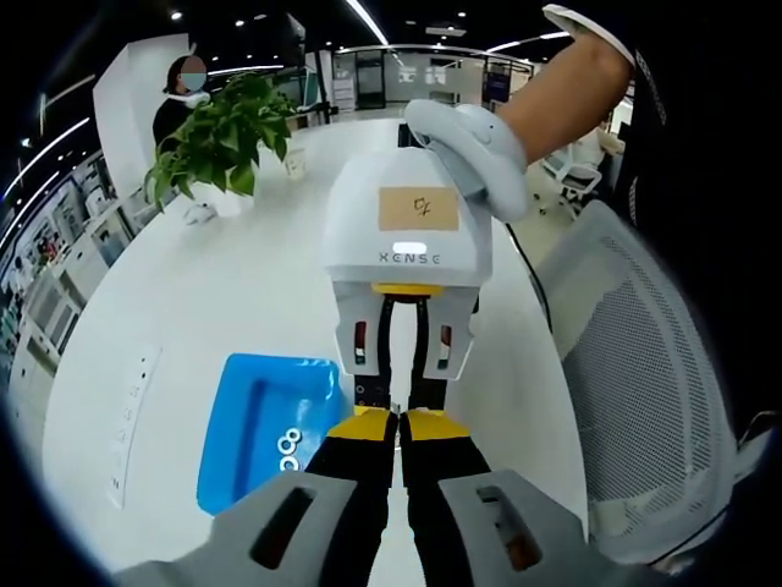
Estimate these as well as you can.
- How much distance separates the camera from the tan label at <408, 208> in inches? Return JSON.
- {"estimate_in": 3}
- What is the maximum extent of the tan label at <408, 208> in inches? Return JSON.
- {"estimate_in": 1}
